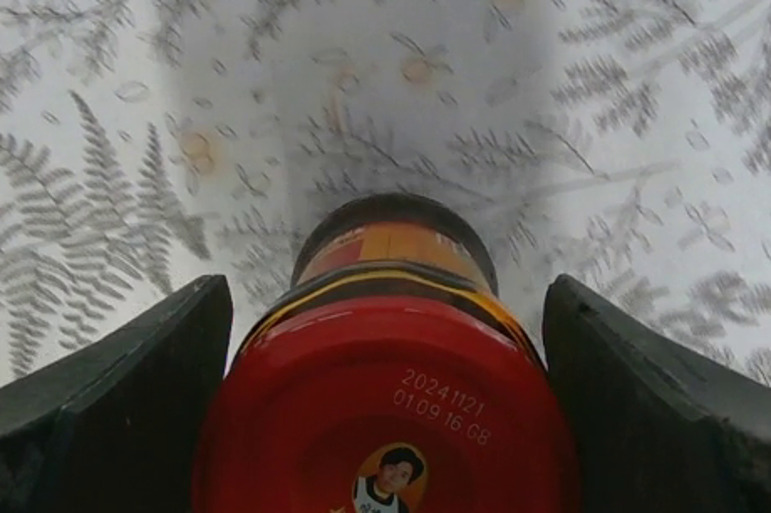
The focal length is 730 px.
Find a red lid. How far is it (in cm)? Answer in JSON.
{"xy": [389, 475], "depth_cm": 11.5}
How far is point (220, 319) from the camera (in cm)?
14.0
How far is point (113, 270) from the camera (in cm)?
25.1
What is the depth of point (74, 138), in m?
0.243
